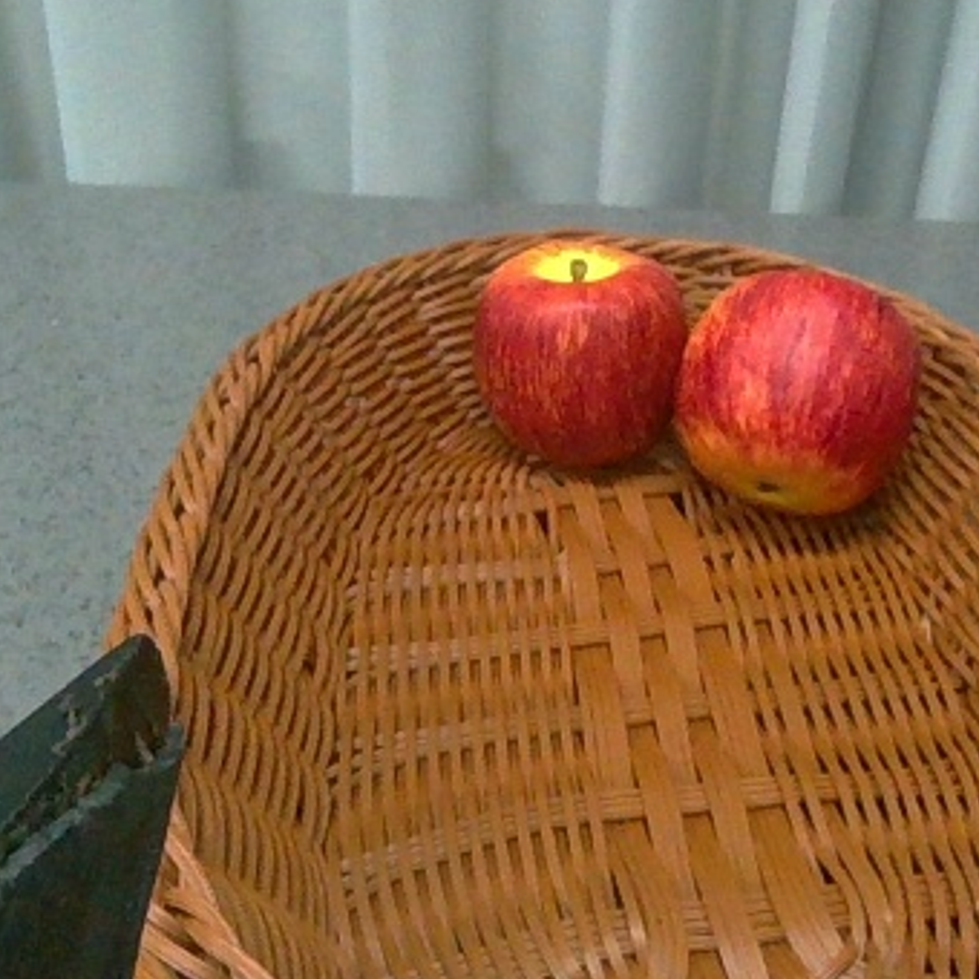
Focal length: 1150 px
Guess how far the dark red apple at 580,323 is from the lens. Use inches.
13.2 inches
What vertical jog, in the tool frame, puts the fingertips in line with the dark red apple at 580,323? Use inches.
3.1 inches down
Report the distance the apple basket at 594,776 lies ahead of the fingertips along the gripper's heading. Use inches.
4.3 inches
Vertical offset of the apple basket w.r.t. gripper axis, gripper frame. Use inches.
5.5 inches down
